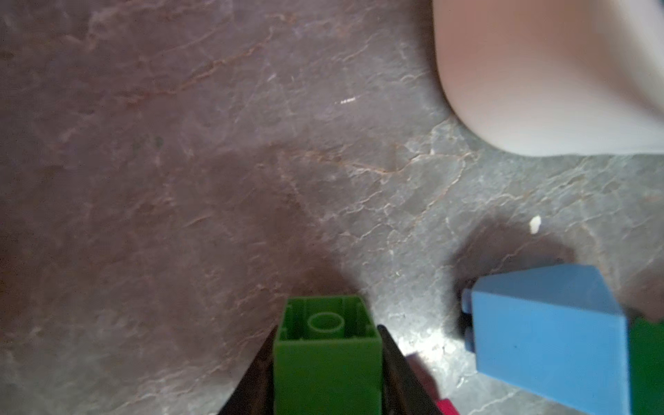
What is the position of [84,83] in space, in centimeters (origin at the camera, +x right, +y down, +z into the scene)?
(-9.4, -4.4, 9.0)

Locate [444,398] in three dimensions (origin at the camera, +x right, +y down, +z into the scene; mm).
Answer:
(52, 81, 105)

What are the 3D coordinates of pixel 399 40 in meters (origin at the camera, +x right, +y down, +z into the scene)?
(0.029, -0.065, 0.098)

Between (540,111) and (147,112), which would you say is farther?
(147,112)

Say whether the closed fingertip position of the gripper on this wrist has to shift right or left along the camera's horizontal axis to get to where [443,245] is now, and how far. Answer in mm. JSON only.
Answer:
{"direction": "right", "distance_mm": 50}

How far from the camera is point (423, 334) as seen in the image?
0.337 ft

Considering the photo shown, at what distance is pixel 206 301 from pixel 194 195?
0.041 metres

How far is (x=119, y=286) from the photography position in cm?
9.3

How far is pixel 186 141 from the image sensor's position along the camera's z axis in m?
0.093

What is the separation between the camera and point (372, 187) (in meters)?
0.099

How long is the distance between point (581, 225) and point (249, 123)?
153 millimetres

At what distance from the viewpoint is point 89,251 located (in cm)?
9.2

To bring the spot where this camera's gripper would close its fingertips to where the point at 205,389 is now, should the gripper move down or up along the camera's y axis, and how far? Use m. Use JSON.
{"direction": "down", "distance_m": 0.020}

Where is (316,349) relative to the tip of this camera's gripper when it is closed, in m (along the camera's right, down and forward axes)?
(-0.003, -0.011, -0.024)

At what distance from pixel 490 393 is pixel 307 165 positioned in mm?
127

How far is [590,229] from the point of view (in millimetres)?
107

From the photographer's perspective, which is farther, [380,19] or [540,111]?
[380,19]

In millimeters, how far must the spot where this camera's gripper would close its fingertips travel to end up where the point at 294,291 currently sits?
22

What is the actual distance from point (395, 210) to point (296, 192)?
0.043 meters

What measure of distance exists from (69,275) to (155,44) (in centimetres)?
9.1

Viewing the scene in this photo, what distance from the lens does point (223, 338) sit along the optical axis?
0.316ft

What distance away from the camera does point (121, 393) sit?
94 millimetres

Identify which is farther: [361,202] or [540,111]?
[361,202]

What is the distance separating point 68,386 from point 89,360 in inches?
0.49

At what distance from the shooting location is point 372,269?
3.94 inches
